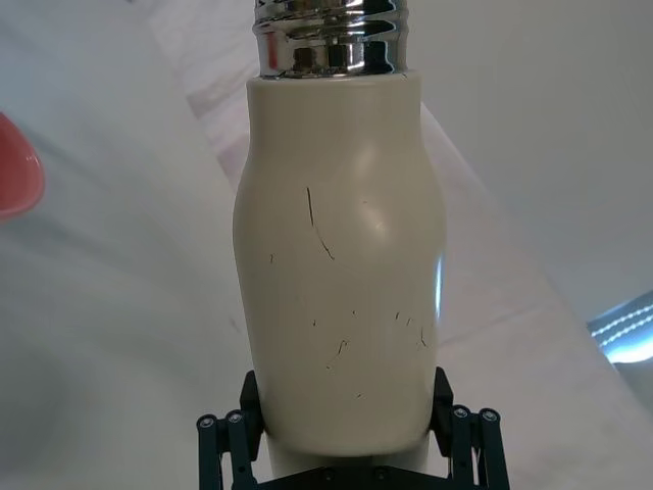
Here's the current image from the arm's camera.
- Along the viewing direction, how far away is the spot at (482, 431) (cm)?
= 14.2
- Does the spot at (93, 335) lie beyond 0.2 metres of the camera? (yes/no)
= Yes.
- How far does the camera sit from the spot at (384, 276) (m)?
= 0.114
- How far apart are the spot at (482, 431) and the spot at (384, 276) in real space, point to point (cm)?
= 7.4
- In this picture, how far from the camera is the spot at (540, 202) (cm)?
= 68.0
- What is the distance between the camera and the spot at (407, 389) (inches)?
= 5.4
